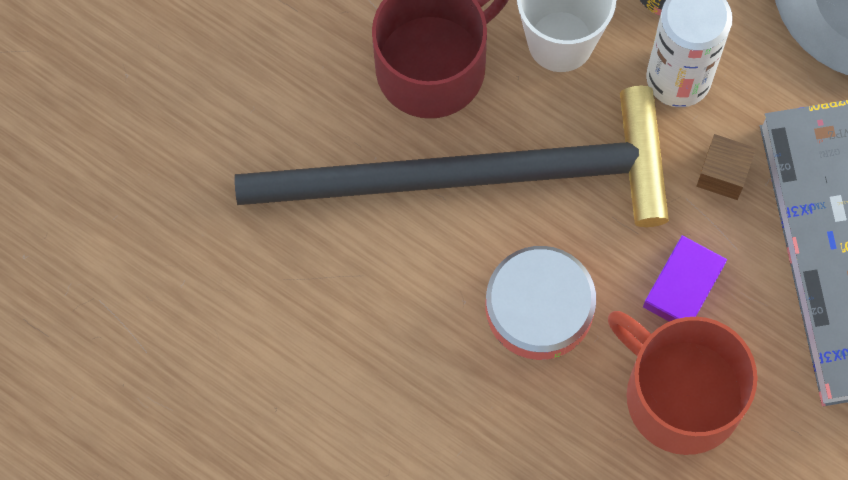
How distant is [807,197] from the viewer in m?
1.646

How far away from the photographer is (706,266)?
1641 millimetres

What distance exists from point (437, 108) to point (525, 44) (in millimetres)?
99

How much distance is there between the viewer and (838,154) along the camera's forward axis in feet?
5.432

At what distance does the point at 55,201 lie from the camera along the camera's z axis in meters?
1.684

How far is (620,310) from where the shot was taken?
1653 millimetres

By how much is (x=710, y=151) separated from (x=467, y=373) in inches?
10.18

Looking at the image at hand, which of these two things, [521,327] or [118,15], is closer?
[521,327]

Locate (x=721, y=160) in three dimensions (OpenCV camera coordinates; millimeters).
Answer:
(233, -62, 1650)

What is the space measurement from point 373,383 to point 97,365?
21.7 centimetres

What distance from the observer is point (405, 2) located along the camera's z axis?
167.8 centimetres

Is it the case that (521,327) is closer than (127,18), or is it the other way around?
(521,327)

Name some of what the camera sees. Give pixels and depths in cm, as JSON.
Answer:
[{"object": "can", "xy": [540, 302], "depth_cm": 161.9}, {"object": "hammer", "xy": [490, 169], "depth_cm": 166.1}]

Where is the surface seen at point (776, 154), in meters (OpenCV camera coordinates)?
(0.278, -0.067, 1.656)

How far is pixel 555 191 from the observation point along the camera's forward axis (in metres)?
1.681

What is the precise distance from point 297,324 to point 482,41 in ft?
0.868

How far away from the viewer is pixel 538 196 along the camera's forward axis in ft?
5.511
